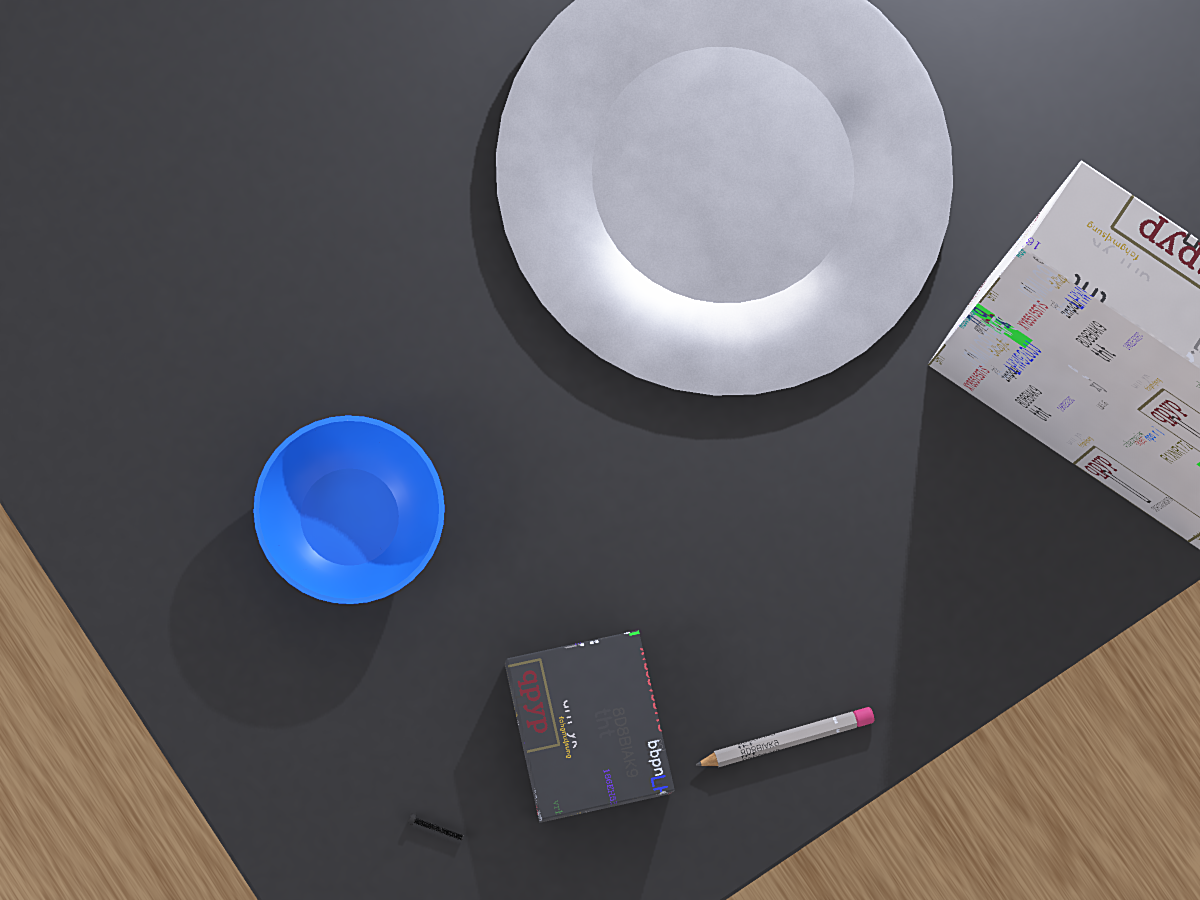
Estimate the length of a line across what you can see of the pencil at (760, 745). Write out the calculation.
Actual size ≈ 10.3 cm
Edges: (696, 764), (872, 714)
Apparent size = √((872 − 696)² + (764 − 714)²) = 183 px
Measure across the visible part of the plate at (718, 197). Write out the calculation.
Actual size ≈ 26.0 cm
Edges: (498, 197), (951, 197)
Apparent size = 951 − 498 = 453 px
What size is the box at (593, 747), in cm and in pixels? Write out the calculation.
Actual size ≈ 9.2 cm
Edges: (571, 644), (607, 807)
Apparent size = √((607 − 571)² + (807 − 644)²) = 167 px
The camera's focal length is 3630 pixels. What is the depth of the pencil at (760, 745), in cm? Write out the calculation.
Depth = focal length × actual size / apparent size = 3630 × 10.3 / 183 = 204.3 cm
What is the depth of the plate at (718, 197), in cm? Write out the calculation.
Depth = focal length × actual size / apparent size = 3630 × 26.0 / 453 = 208.3 cm
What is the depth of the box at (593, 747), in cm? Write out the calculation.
Depth = focal length × actual size / apparent size = 3630 × 9.2 / 167 = 200.0 cm
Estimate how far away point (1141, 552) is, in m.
2.08
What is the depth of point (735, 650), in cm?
205.2
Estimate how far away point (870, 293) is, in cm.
207.7
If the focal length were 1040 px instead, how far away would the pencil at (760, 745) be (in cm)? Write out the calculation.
Depth = focal length × actual size / apparent size = 1040 × 10.3 / 183 = 58.5 cm
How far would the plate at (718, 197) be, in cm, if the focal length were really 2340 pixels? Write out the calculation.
Depth = focal length × actual size / apparent size = 2340 × 26.0 / 453 = 134.3 cm
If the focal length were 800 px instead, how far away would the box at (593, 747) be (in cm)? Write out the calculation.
Depth = focal length × actual size / apparent size = 800 × 9.2 / 167 = 44.1 cm
